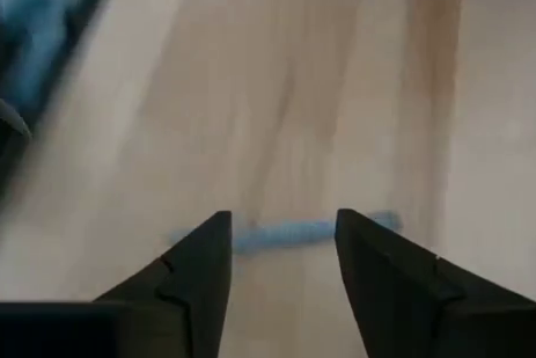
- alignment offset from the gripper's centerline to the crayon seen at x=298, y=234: right: 10 millimetres, down: 23 millimetres
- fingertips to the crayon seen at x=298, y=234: 41 millimetres
